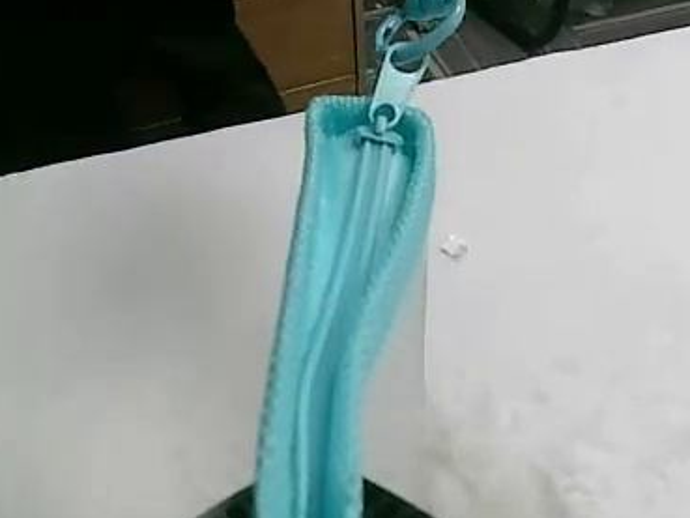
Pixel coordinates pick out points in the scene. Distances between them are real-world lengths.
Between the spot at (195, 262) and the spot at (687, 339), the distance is 10.8 in.
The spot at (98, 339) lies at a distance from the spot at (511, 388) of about 9.0 in.
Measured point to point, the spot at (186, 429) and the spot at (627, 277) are 9.6 in apart.
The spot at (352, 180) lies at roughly 6.2 in from the camera.
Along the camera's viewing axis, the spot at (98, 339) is 18.5 in out.
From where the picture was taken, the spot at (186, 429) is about 16.5 in away.
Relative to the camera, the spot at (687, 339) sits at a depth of 16.4 in.
